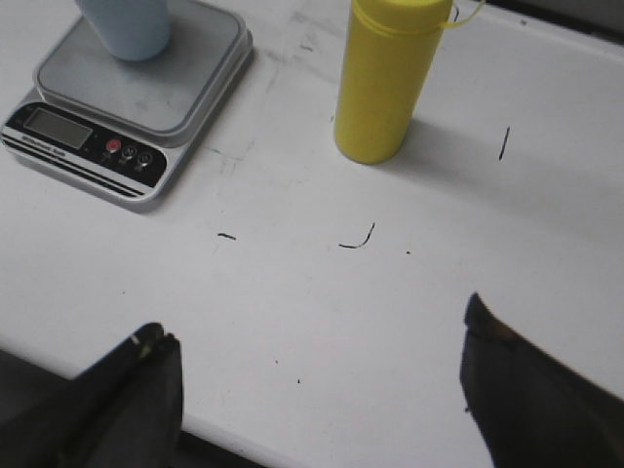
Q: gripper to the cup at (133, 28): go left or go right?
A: Left.
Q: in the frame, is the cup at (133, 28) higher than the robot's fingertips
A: Yes.
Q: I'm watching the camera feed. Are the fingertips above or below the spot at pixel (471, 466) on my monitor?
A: Above.
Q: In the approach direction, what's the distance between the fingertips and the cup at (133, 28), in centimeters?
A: Roughly 29.9 centimeters.
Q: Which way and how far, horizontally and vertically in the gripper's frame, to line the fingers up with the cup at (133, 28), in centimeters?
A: 14.0 centimeters to the left and 8.0 centimeters up.
